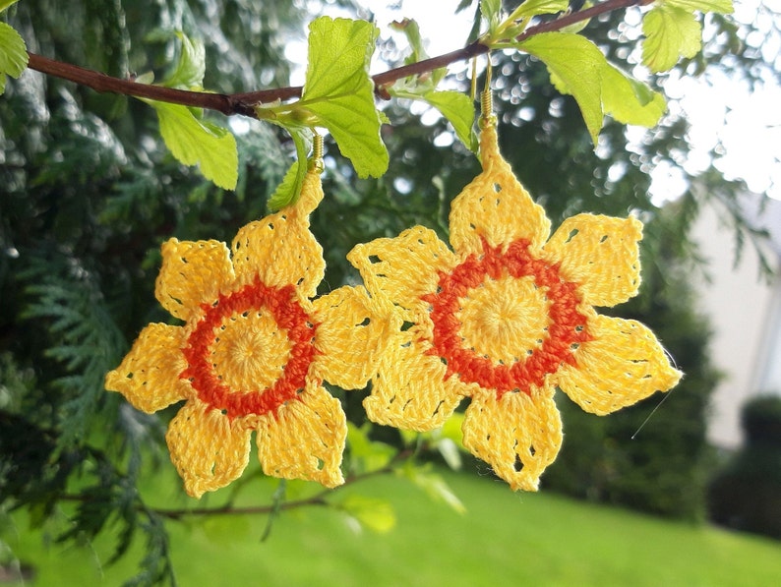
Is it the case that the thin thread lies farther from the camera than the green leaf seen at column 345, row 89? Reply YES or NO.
YES.

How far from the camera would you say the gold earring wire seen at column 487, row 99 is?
20.5 centimeters.

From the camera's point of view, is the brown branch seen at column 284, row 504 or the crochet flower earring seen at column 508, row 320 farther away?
The brown branch.

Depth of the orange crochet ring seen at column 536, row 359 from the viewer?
20.2 centimeters.

